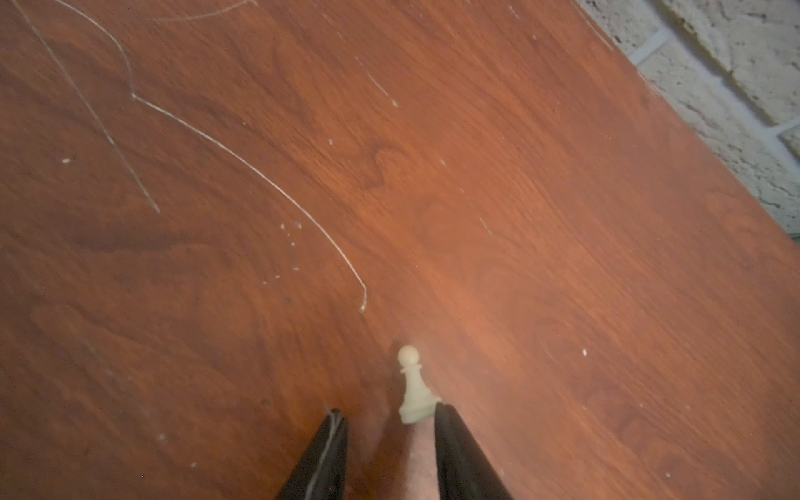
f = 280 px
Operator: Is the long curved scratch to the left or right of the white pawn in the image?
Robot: left
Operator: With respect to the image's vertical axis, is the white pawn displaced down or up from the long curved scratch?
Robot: down
